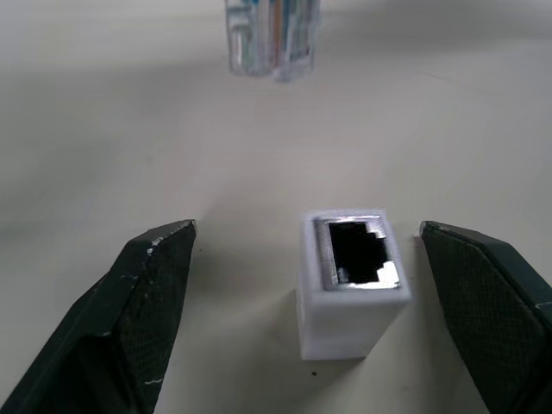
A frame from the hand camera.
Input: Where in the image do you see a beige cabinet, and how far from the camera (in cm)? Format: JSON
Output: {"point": null, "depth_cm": null}
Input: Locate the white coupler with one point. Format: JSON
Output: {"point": [353, 289]}
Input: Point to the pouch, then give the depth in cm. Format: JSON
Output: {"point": null, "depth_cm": null}
